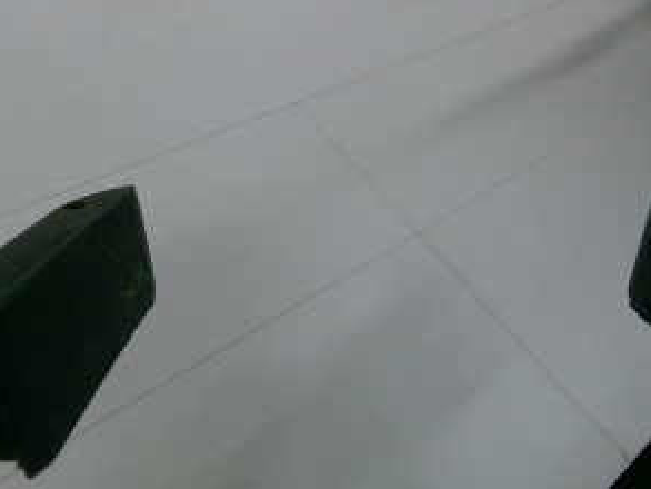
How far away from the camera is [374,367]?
0.539ft

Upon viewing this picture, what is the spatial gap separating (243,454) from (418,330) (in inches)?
2.83

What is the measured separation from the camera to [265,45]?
26.2 cm

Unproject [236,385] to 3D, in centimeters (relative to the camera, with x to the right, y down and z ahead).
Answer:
(-2.9, 4.6, 15.8)

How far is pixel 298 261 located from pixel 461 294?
0.064 m

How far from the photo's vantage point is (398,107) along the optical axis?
0.241 m

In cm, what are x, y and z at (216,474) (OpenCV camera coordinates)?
(-3.2, 6.7, 14.3)

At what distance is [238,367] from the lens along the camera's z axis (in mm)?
162

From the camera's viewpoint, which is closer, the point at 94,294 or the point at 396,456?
the point at 94,294

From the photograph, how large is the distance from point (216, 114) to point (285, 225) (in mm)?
72

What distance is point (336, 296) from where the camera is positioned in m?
0.179

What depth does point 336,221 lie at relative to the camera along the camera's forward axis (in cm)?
19.9

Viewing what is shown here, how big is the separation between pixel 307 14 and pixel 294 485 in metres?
0.247

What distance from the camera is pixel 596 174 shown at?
0.733 ft

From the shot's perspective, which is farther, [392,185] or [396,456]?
[392,185]

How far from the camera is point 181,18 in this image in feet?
0.884

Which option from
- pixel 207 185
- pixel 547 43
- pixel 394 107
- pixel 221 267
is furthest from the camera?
pixel 547 43

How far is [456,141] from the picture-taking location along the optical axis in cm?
23.0

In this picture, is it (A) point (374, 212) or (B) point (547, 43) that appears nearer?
(A) point (374, 212)

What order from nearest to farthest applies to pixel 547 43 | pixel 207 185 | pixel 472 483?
pixel 472 483 < pixel 207 185 < pixel 547 43

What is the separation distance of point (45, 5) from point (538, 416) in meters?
0.308

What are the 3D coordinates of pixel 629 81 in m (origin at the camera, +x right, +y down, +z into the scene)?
(0.177, -0.095, 0.267)

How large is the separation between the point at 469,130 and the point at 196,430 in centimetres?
18.0
